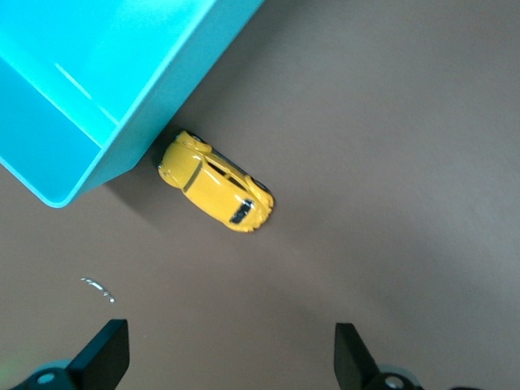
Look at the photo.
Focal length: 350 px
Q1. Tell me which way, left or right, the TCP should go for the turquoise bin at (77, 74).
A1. left

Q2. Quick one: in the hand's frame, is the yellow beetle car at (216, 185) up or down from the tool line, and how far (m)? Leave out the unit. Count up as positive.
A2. 0.071

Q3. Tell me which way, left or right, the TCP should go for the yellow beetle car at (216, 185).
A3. left

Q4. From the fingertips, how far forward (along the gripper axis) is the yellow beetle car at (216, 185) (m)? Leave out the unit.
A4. 0.139

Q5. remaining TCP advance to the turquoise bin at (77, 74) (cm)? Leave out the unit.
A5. 17.0

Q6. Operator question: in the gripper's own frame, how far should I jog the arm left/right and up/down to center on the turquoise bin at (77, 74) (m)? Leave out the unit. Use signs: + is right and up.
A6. -0.152, 0.171

